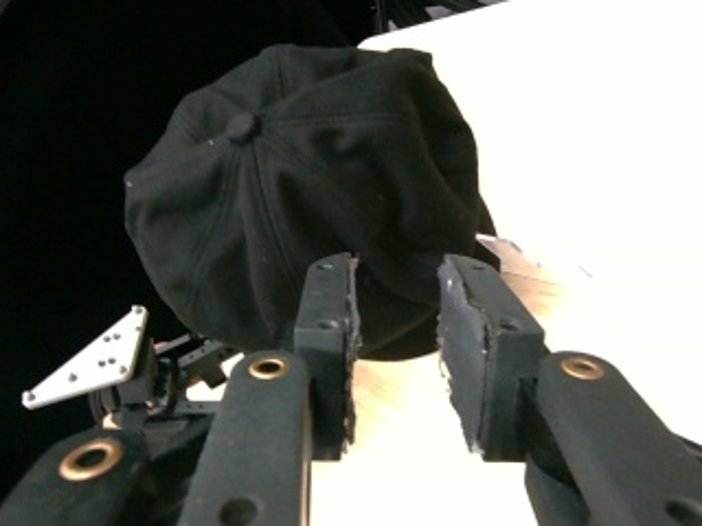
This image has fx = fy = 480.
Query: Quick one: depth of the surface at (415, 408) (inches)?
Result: 15.5 in
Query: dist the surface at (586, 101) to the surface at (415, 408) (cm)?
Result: 29.7 cm
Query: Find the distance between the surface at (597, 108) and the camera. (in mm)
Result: 393 mm
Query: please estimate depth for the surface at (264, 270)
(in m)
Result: 0.225 m
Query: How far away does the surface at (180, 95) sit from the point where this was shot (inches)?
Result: 47.2 in
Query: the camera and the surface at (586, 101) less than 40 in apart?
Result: Yes
